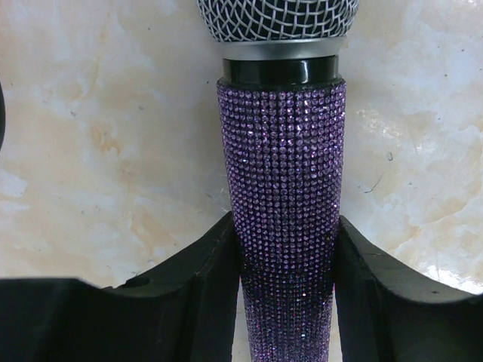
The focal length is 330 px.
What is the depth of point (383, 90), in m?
0.127
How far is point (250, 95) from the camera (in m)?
0.088
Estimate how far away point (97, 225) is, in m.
0.159
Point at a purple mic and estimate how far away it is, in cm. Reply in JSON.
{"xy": [279, 37], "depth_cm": 8.2}
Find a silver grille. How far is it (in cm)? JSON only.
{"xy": [241, 20], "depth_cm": 8.1}
